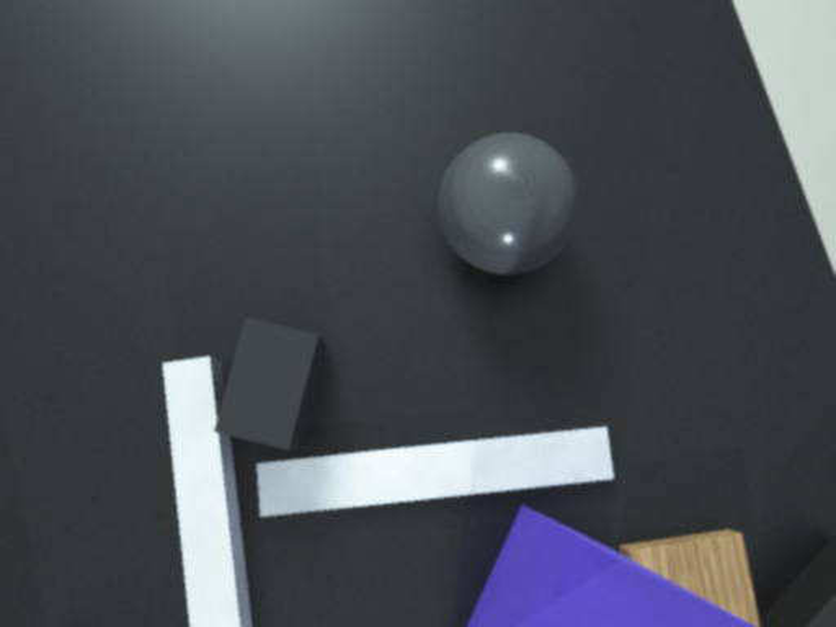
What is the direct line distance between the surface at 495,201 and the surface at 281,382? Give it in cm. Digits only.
12
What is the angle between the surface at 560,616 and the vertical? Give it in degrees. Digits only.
27
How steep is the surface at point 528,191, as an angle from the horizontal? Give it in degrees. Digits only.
10
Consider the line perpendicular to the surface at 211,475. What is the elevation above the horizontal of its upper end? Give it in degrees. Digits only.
90
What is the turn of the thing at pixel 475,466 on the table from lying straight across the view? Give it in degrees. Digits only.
6
